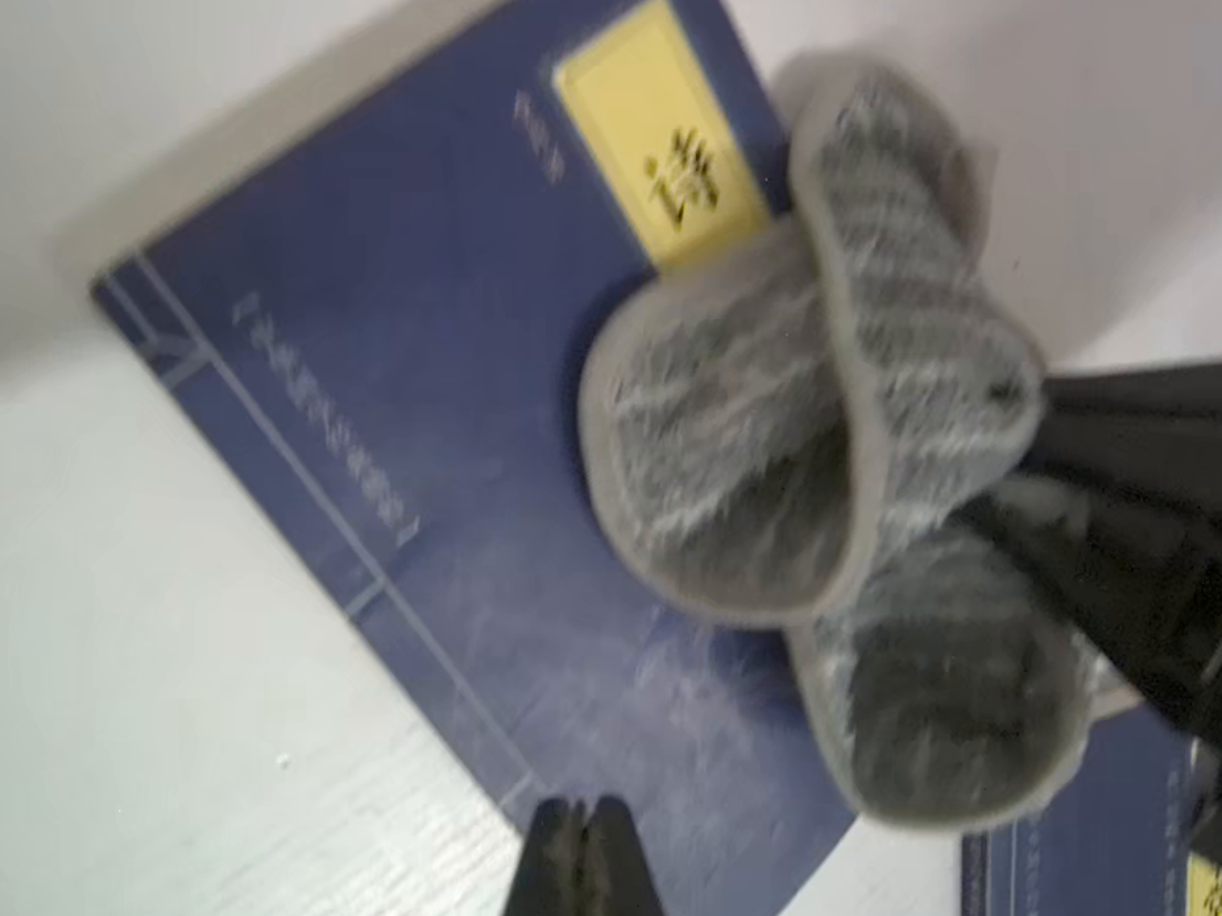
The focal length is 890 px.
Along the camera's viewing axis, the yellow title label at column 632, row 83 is 17.5 cm out.
